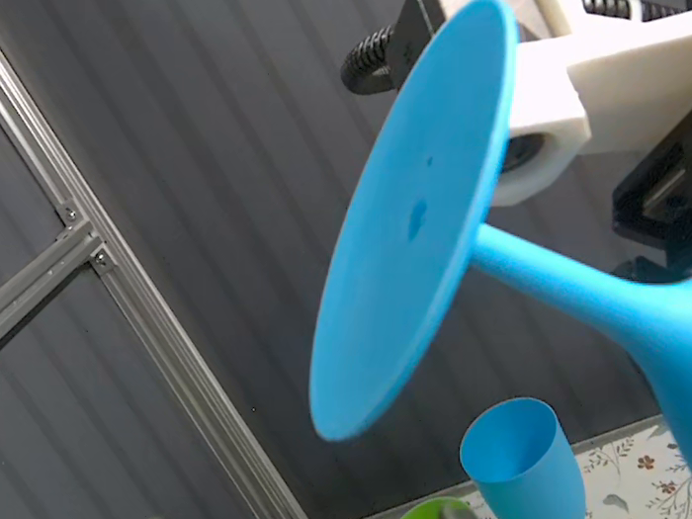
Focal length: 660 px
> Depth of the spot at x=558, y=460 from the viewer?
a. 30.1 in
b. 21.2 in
b
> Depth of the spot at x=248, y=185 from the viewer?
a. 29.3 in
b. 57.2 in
a
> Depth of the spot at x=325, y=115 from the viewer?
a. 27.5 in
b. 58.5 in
a
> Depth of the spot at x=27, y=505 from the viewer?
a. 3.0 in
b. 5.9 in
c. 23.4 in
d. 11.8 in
c
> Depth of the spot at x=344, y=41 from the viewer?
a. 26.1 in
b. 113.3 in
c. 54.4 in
a
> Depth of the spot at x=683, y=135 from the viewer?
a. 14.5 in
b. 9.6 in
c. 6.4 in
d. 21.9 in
c
